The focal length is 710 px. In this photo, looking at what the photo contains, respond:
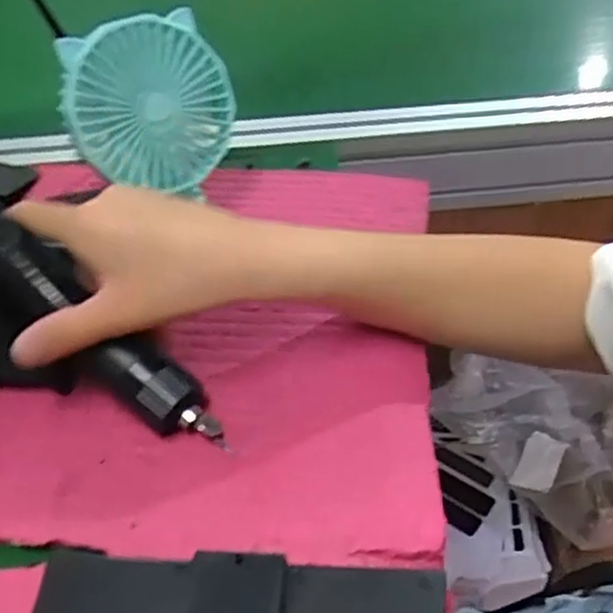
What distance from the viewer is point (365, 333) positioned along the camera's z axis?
0.41m

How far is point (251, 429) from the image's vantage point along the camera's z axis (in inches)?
14.43

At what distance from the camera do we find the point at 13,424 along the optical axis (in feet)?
1.25

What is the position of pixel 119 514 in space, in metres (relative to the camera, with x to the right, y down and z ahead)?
(-0.090, 0.100, 0.339)

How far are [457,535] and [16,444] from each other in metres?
0.78

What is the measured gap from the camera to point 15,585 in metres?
0.32

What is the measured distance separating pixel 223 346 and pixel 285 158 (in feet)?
0.71

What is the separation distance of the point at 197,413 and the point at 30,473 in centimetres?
8.9

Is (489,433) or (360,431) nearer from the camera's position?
(360,431)

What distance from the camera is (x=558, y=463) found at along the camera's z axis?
0.86 m

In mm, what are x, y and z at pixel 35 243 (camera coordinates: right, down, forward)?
(-143, -33, 381)

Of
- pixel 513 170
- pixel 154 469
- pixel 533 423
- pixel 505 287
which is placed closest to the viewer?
pixel 154 469

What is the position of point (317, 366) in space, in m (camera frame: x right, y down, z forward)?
(0.006, 0.033, 0.393)

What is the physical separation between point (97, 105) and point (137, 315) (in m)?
0.15

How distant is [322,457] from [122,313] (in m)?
0.12

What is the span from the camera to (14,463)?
1.192ft

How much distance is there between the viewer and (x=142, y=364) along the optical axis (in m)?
0.36

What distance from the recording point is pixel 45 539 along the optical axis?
0.33 m

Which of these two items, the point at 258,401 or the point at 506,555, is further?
the point at 506,555

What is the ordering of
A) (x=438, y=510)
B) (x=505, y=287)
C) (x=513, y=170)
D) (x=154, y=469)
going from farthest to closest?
(x=513, y=170) > (x=505, y=287) > (x=154, y=469) > (x=438, y=510)

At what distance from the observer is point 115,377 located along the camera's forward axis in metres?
0.36

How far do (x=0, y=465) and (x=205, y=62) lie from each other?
0.866 feet

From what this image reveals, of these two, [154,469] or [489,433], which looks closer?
[154,469]
